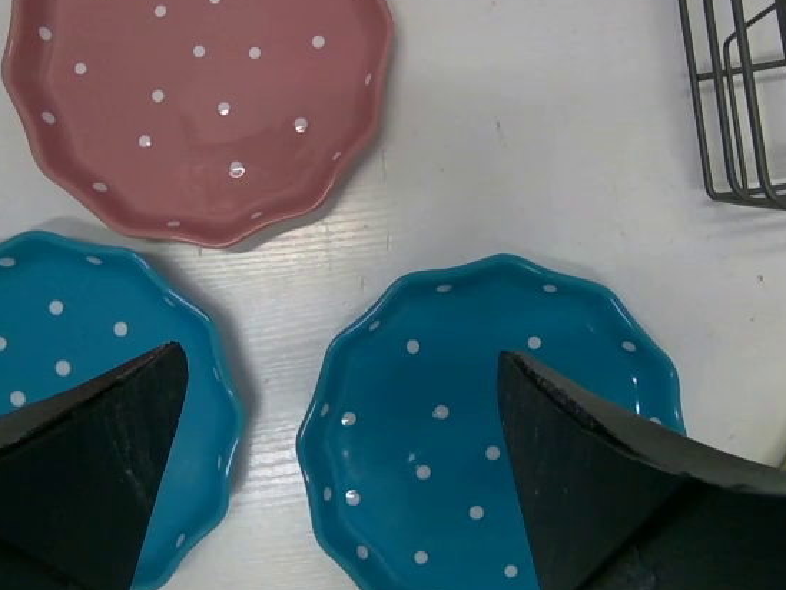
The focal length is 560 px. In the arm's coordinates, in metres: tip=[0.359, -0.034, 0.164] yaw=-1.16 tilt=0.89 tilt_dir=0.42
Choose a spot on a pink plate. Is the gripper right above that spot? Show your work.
Pink plate: at (196, 86)
Going straight down, the gripper lands at: (357, 330)
Error right in the picture: about -0.086 m
Error up in the picture: about 0.127 m
Picture right, in the arm's axes = (cos(yaw), sin(yaw)) = (cos(-1.16), sin(-1.16)) = (0.399, -0.917)
Picture up, in the arm's axes = (-sin(yaw), cos(yaw)) = (0.917, 0.399)
Move = error right * picture right + error up * picture up = -0.086 * (0.399, -0.917) + 0.127 * (0.917, 0.399) = (0.082, 0.130) m
Goal = tip + move = (0.359, -0.034) + (0.082, 0.130) = (0.441, 0.096) m
Distance to move = sqrt(0.082^2 + 0.130^2) = 0.154 m
Lined up (within 0.02 m)? 0.154 >= 0.02, so no
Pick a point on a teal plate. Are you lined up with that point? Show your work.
Teal plate: at (400, 441)
Going straight down, the gripper lands at: (357, 330)
Error right in the picture: about 0.022 m
Error up in the picture: about -0.060 m
Picture right, in the arm's axes = (cos(yaw), sin(yaw)) = (cos(-1.16), sin(-1.16)) = (0.399, -0.917)
Picture up, in the arm's axes = (-sin(yaw), cos(yaw)) = (0.917, 0.399)
Move = error right * picture right + error up * picture up = 0.022 * (0.399, -0.917) + (-0.060) * (0.917, 0.399) = (-0.046, -0.044) m
Goal = tip + move = (0.359, -0.034) + (-0.046, -0.044) = (0.313, -0.078) m
Distance to move = sqrt((-0.046)^2 + (-0.044)^2) = 0.064 m
Lined up (within 0.02 m)? 0.064 >= 0.02, so no
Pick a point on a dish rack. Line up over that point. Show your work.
Dish rack: at (756, 105)
Going straight down, the gripper lands at: (357, 330)
Error right in the picture: about 0.183 m
Error up in the picture: about 0.106 m
Picture right, in the arm's axes = (cos(yaw), sin(yaw)) = (cos(-1.16), sin(-1.16)) = (0.399, -0.917)
Picture up, in the arm's axes = (-sin(yaw), cos(yaw)) = (0.917, 0.399)
Move = error right * picture right + error up * picture up = 0.183 * (0.399, -0.917) + 0.106 * (0.917, 0.399) = (0.170, -0.126) m
Goal = tip + move = (0.359, -0.034) + (0.170, -0.126) = (0.529, -0.160) m
Distance to move = sqrt(0.170^2 + (-0.126)^2) = 0.212 m
Already lined up (within 0.02 m)? 0.212 >= 0.02, so no
